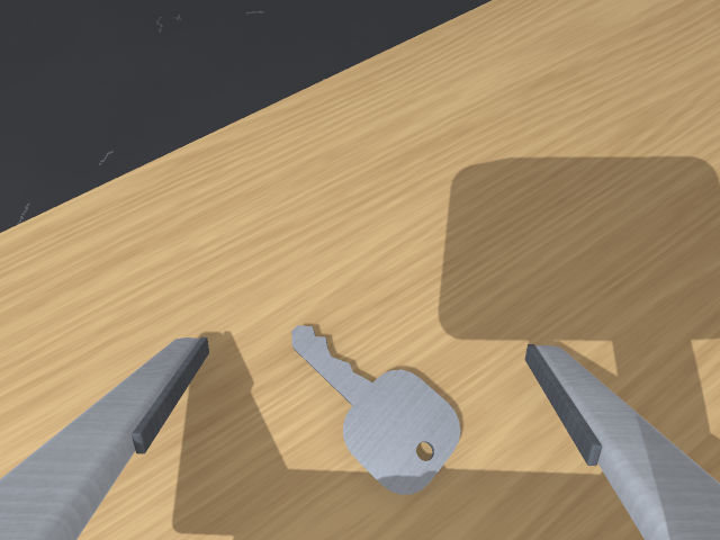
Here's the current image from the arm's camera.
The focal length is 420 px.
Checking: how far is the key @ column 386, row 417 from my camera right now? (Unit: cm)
Approximately 9.6 cm
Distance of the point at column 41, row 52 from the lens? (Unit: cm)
Approximately 15.9 cm
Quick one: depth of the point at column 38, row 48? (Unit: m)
Approximately 0.160 m
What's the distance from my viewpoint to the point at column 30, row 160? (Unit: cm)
Approximately 13.7 cm
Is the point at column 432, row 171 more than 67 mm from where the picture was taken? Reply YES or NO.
YES
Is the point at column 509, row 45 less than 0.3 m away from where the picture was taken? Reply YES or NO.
YES
